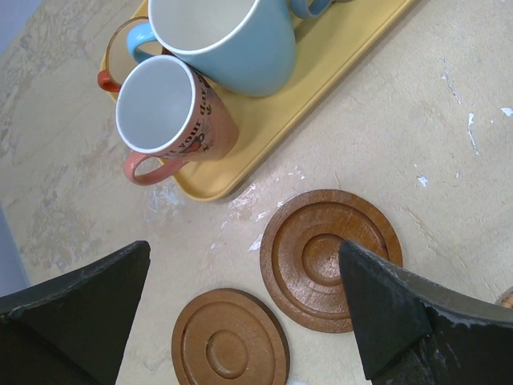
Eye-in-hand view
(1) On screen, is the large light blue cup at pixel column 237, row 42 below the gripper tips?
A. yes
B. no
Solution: B.
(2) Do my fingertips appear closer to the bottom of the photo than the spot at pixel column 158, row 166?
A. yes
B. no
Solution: A.
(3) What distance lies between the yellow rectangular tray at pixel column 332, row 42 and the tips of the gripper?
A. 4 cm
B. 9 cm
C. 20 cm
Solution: C.
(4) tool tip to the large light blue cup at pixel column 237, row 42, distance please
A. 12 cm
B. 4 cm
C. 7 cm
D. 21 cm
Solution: A.
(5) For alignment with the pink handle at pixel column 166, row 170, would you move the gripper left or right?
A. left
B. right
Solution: A.
